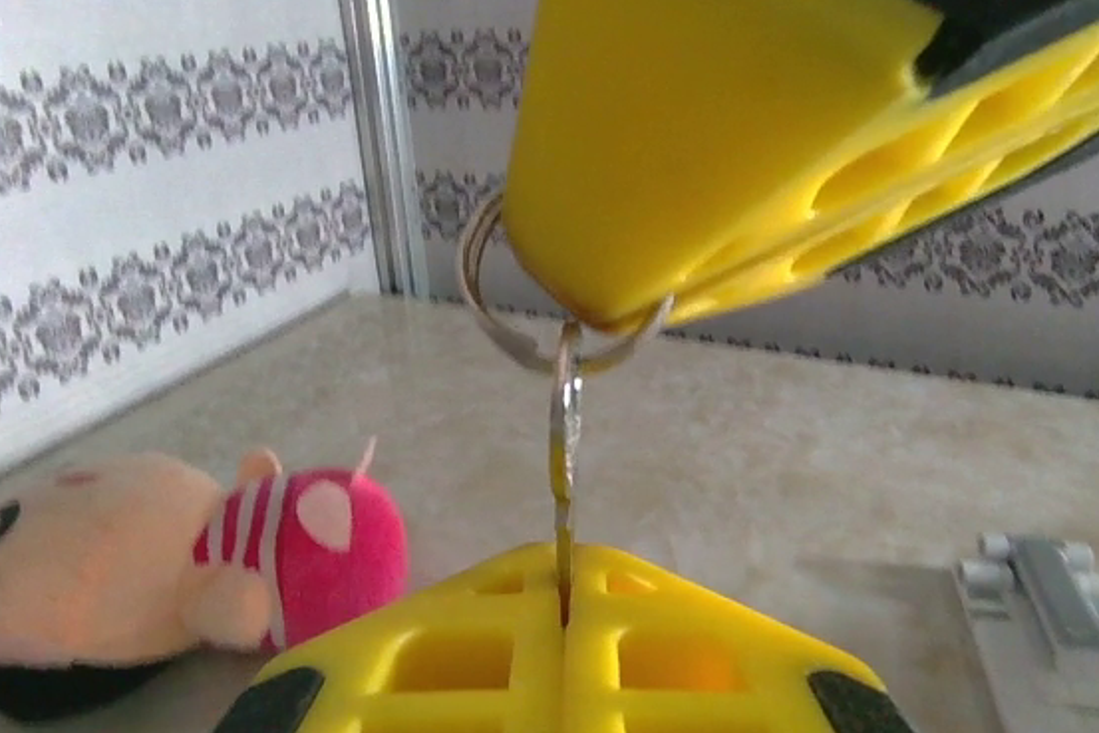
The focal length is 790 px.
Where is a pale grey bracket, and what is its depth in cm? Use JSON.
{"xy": [1080, 682], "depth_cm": 28.5}
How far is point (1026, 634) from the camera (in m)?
0.314
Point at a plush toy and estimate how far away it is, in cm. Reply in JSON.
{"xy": [126, 563], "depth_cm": 29.5}
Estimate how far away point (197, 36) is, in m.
0.596
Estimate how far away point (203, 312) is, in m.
0.630
